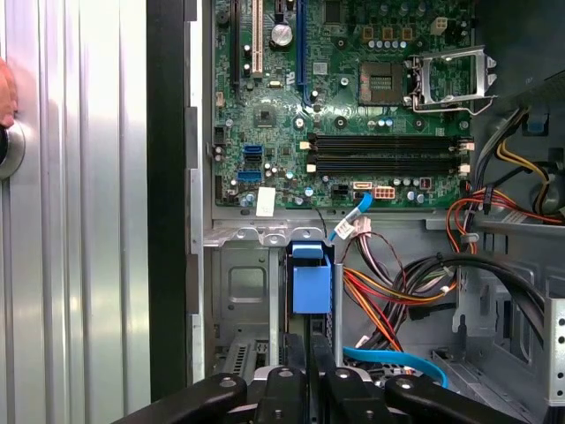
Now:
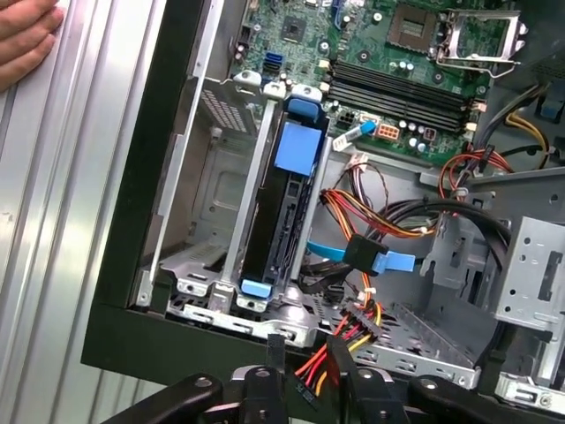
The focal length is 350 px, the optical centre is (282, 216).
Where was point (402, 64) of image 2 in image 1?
[380, 122]
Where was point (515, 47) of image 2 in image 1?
[487, 82]
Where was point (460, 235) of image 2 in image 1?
[482, 283]
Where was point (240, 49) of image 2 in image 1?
[218, 150]
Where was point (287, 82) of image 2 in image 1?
[273, 171]
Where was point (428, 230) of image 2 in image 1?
[450, 287]
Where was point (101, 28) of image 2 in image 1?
[77, 160]
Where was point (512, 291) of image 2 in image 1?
[560, 375]
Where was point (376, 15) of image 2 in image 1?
[343, 80]
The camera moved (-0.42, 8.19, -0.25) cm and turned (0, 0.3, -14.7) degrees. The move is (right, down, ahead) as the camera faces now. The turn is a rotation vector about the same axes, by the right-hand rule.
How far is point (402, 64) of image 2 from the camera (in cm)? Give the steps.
In image 1: (380, 122)
Lens distortion: small
Without the rotation = (380, 122) rotated by (0, -0.3, 14.7) degrees = (399, 150)
Shift in y = 150 - 64 = 86 px
Pixels from centre = 150 - 216 = -66 px
Depth = (focal length · move down - pixels from centre · move ahead) / shift = (350 · 8.19 - (-66) · (-0.25)) / 86 = (2866.5 - 16.5) / 86 = 2850 / 86 = 33.1 cm
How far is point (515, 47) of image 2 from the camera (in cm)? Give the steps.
In image 1: (487, 82)
Lens distortion: small
Without the rotation = (487, 82) rotated by (0, -0.3, 14.7) degrees = (512, 138)
Shift in y = 138 - 47 = 91 px
Pixels from centre = 138 - 216 = -78 px
Depth = (focal length · move down - pixels from centre · move ahead) / shift = (350 · 8.19 - (-78) · (-0.25)) / 91 = (2866.5 - 19.5) / 91 = 2847 / 91 = 31.3 cm
